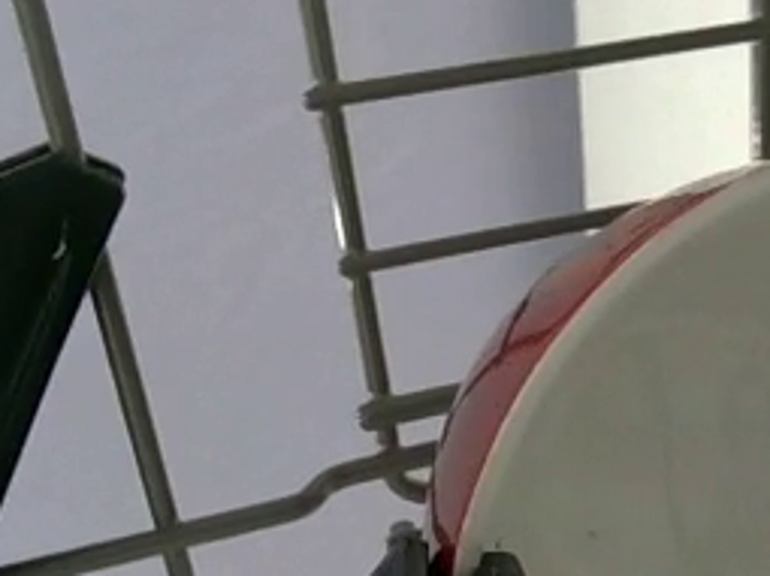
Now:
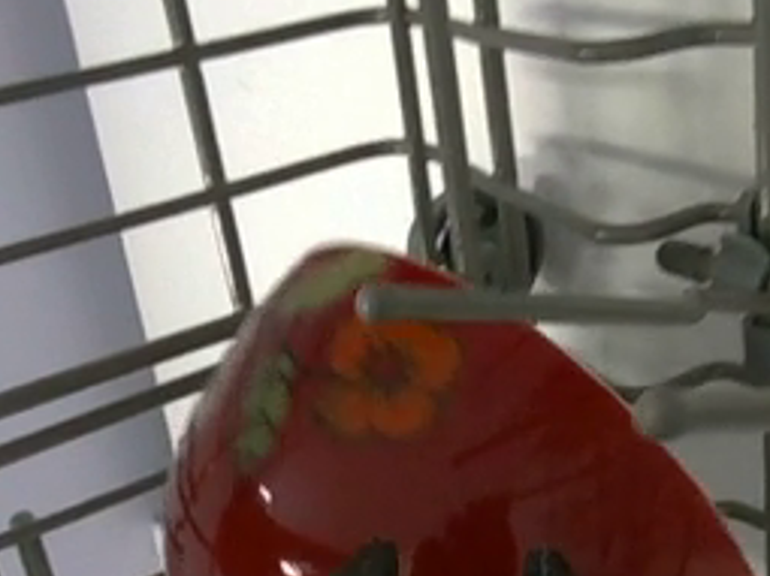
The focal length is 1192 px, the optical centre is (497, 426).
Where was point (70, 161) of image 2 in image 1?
[550, 106]
